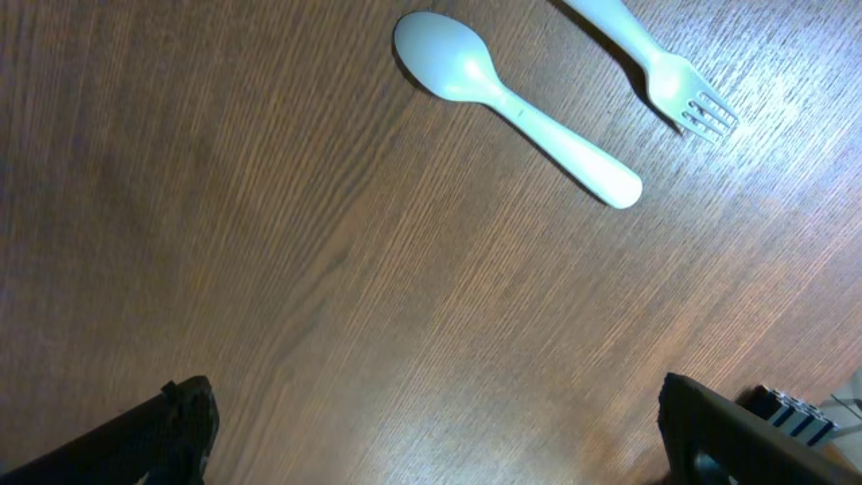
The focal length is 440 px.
After a vertical flip (top swapped with bottom), which half of the image would the fork seen at (683, 96) be in, right or left? Answer: right
For an observer opposite the camera and looking at it, does the white spoon seen at (441, 49) appear to the left of the fork seen at (683, 96)? Answer: no
